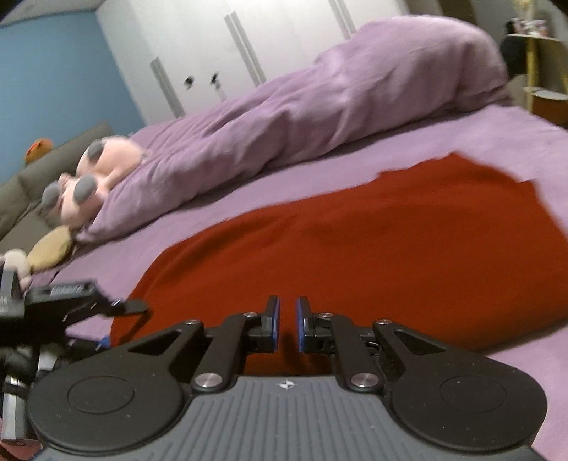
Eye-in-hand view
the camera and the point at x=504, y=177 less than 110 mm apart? no
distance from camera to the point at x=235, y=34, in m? 1.606 m or so.
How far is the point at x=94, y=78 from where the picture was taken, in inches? Looks like 62.2 in.
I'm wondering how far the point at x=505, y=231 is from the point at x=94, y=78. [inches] Around 110.2 in.
